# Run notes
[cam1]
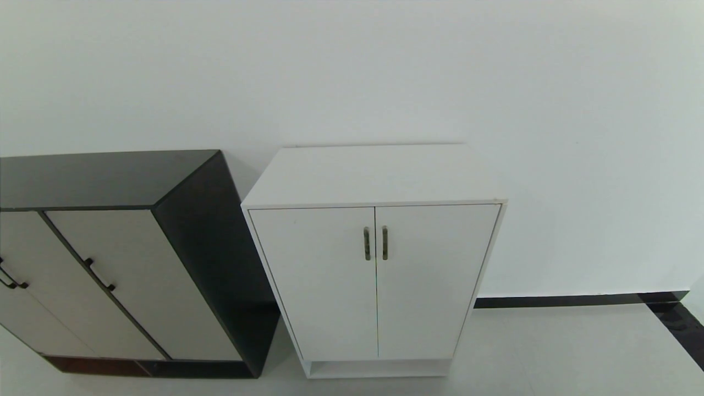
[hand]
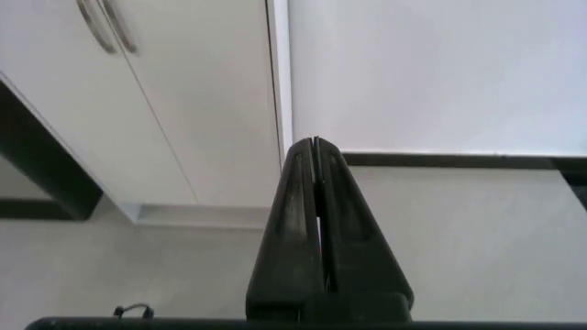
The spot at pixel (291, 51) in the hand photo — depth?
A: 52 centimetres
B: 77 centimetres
B
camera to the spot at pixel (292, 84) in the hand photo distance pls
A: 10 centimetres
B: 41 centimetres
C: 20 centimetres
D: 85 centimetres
D
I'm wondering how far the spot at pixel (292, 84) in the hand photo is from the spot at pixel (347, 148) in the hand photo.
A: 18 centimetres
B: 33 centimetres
B
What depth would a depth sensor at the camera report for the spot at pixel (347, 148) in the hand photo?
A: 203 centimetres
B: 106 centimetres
B
